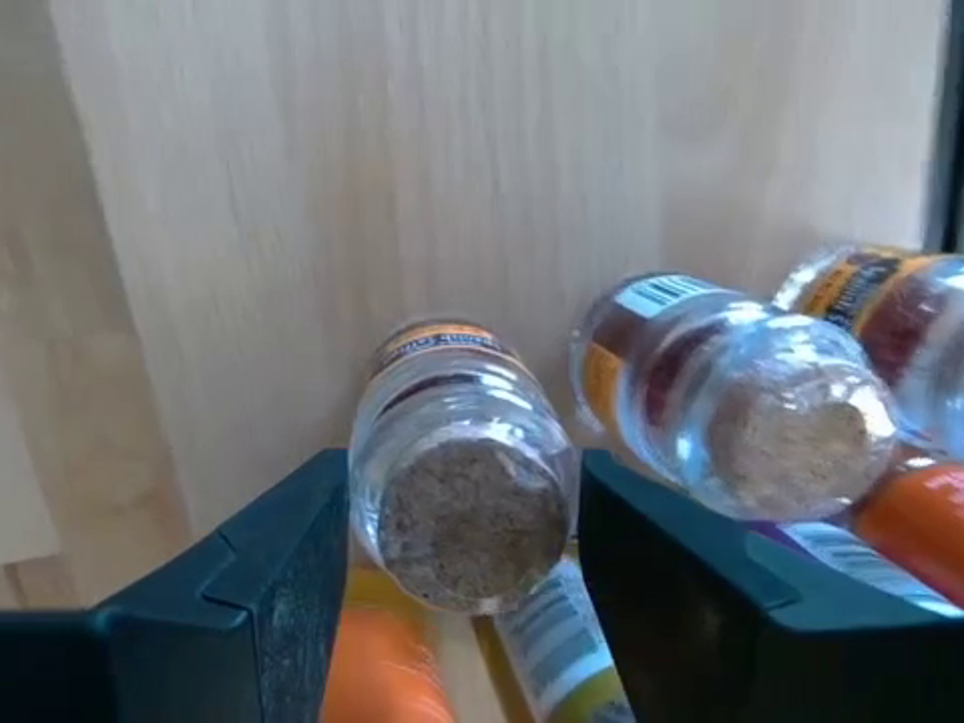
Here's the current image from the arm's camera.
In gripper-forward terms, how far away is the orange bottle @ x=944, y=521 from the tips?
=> ~3.0 centimetres
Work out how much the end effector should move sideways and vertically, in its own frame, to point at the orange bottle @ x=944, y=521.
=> 11.4 centimetres right, 3.0 centimetres down
